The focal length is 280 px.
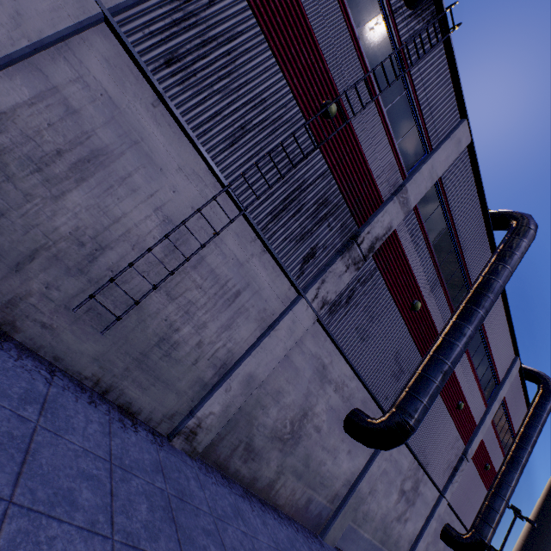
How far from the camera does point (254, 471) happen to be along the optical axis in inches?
322

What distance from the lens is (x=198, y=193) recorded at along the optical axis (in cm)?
616

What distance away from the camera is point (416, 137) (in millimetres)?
9961

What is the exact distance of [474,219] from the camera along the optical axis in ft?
42.0

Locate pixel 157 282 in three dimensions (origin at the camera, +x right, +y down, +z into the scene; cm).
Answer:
(-257, 16, 599)

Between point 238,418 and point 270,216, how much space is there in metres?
5.59

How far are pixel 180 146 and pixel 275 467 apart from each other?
9382mm

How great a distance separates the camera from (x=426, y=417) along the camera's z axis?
13.2 m

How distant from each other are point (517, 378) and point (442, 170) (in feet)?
58.0

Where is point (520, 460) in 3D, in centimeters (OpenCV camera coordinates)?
(1474, 1111, 1658)

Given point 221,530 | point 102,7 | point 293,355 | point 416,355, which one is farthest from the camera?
point 416,355

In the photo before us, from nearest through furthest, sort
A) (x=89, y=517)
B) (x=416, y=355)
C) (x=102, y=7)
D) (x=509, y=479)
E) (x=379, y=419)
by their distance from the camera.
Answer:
(x=89, y=517)
(x=102, y=7)
(x=379, y=419)
(x=416, y=355)
(x=509, y=479)

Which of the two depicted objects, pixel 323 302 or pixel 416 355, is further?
pixel 416 355

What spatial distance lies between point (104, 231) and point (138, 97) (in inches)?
104

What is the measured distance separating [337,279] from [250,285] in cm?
288

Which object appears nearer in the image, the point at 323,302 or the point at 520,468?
the point at 323,302

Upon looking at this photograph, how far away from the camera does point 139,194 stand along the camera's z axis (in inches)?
219

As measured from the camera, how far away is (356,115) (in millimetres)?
8203

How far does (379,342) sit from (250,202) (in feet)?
23.6

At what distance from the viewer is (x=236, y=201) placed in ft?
21.0

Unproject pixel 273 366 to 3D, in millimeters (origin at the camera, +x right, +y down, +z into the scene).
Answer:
(-60, 2540, 7703)

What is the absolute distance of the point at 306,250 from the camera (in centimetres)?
798
